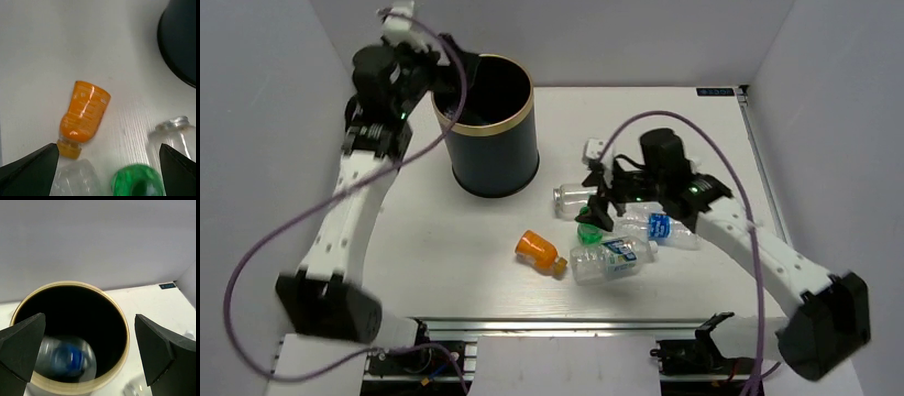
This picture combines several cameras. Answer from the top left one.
i wonder if the orange bottle located at x=83, y=115 is wider than 9cm nope
The green bottle located at x=137, y=189 and the orange bottle located at x=83, y=115: which of them is farther from the lens? orange bottle
Estimate the actual length of the orange bottle located at x=83, y=115. (in cm) 11.7
Between the green bottle located at x=137, y=189 and the orange bottle located at x=83, y=115, what's the distance, in cm? 15.6
